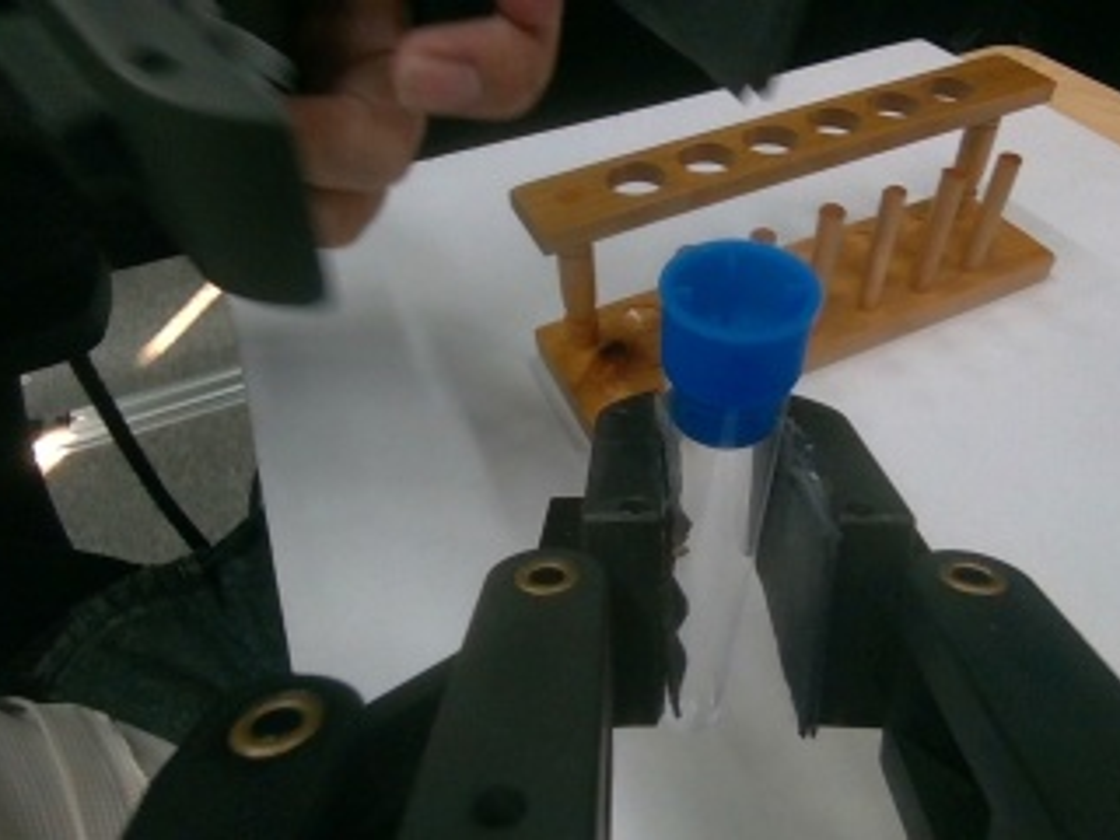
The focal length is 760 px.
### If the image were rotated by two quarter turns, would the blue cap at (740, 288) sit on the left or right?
left

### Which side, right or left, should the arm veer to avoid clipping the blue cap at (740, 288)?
left

